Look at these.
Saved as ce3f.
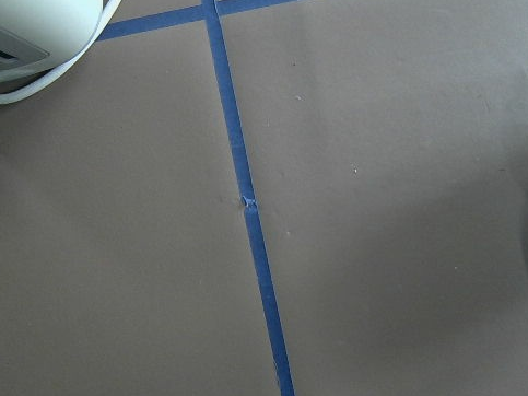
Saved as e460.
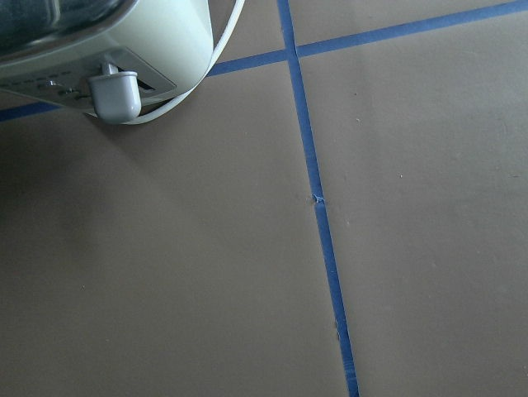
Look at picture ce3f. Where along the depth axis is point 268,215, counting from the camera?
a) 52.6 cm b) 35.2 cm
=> b)
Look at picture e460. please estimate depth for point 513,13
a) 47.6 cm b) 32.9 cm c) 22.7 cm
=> b)
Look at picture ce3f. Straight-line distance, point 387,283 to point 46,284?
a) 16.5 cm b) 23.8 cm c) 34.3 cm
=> b)
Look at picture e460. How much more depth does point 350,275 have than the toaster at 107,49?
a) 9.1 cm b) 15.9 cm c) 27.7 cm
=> b)
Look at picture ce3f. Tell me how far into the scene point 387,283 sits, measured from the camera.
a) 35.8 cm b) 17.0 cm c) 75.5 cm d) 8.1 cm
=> a)
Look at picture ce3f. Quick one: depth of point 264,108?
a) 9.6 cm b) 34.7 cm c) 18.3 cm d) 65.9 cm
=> b)
